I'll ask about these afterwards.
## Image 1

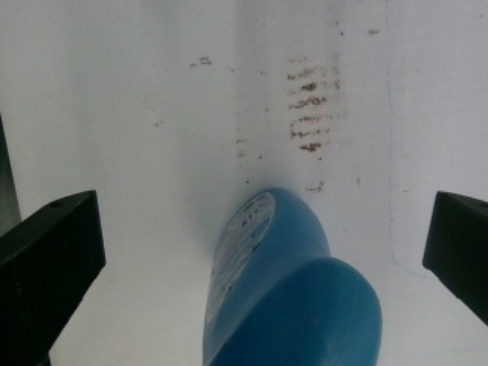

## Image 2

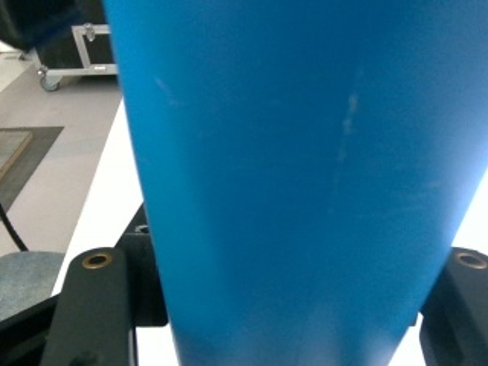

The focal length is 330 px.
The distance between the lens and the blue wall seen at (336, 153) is 0.041 metres.
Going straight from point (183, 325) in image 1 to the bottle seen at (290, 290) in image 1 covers 0.220 metres.
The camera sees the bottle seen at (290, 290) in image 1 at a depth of 0.095 metres.
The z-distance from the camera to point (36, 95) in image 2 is 1.865 metres.
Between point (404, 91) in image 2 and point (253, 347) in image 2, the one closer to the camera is point (404, 91) in image 2.
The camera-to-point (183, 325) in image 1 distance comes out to 0.284 metres.
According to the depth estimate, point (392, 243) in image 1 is 0.276 metres from the camera.
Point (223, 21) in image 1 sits 0.243 metres from the camera.
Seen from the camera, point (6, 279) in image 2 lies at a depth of 0.281 metres.
